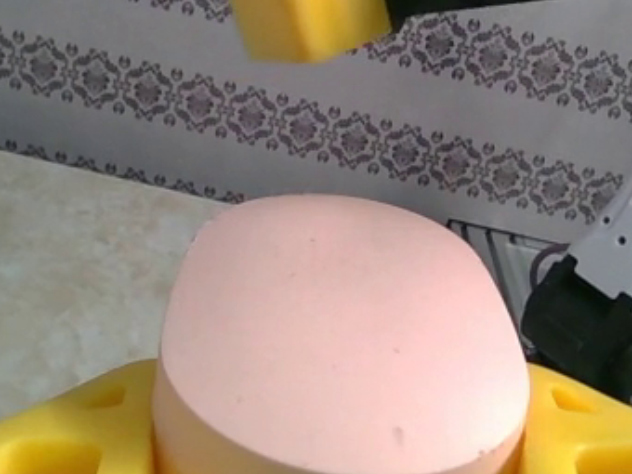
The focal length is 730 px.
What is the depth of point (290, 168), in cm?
84.5
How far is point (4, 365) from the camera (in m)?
0.52
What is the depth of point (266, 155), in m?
0.84
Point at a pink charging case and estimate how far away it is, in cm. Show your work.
Pixel: (342, 389)
Edge pixels: (155, 389), (528, 389)
Size in pixels = 528 - 155 = 373 px
Real size: about 3.7 cm
Depth = focal length * real size / size in pixels = 730 * 3.7 / 373 = 7.2 cm
